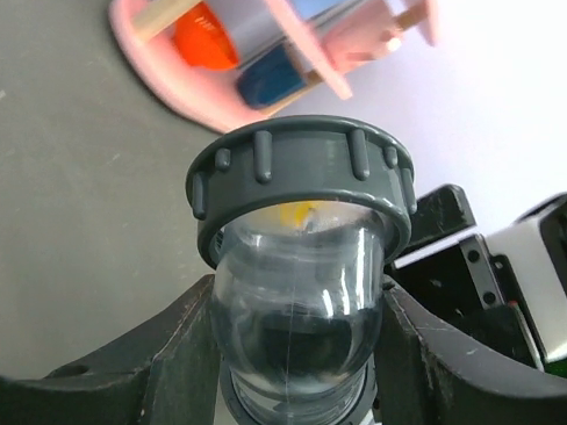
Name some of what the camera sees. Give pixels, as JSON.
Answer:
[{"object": "clear elbow fitting", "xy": [296, 297]}]

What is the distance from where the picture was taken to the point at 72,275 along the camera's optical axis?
12.85 inches

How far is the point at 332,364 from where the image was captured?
4.46 inches

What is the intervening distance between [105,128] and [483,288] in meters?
0.38

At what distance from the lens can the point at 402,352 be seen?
0.11m

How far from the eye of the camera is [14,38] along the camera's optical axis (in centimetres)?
39.4

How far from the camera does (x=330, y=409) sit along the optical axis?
134 millimetres

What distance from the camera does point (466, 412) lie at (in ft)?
0.22

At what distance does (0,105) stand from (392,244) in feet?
1.11

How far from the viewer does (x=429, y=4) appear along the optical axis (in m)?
0.59

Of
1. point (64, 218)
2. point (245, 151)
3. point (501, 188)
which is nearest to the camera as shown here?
point (245, 151)

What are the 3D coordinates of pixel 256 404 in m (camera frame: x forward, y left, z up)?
(0.132, 0.008, -0.057)

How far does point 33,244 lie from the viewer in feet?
1.02

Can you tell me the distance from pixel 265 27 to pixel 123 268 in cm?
66.2

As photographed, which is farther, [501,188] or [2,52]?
[501,188]

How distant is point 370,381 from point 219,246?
68mm

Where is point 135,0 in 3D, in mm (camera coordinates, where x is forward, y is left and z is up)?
(581, 186, 267)

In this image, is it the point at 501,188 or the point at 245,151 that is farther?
the point at 501,188
